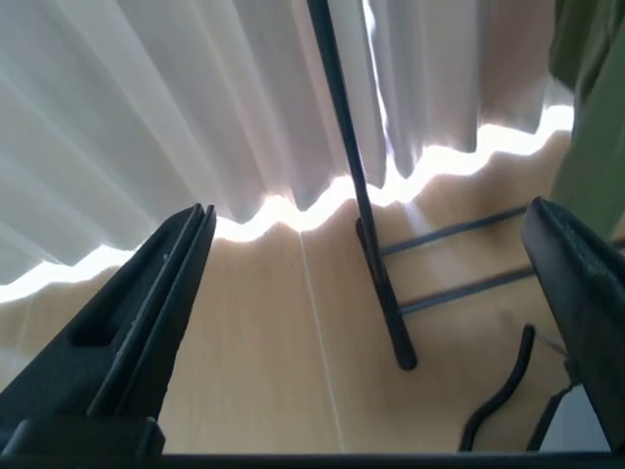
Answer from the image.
From the viewpoint of this photo, point [373, 388] is 84 cm away.
distance from point [490, 116] to point [391, 138] is roughly 26 cm
From where the picture was taken, point [357, 358] is about 88 cm away.
Seen from the camera, point [313, 438] lies at a depth of 81 cm.
Point [24, 211] lies at roughly 102 cm from the camera.
The camera is separated from point [150, 106] by 88 cm.
